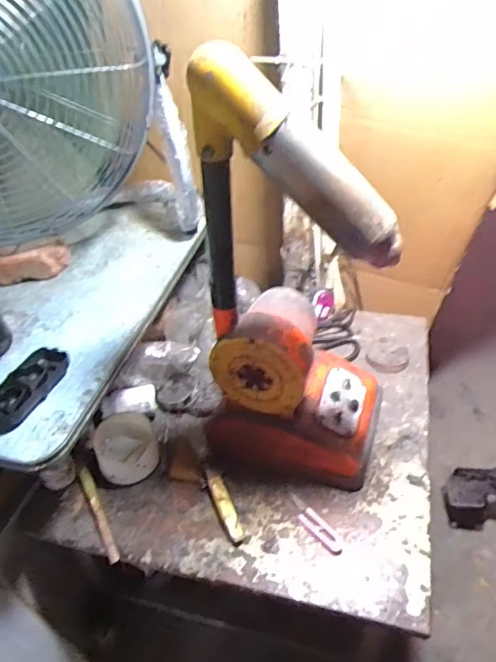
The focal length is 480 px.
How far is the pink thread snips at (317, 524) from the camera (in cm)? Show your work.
Edges: (291, 499), (342, 550)
True size ≈ 9.7 cm
Size in the image = sqrt((342 - 291)^2 + (550 - 499)^2) = 72 px
Distance = focal length * true size / size in the image = 480 * 9.7 / 72 = 64.7 cm
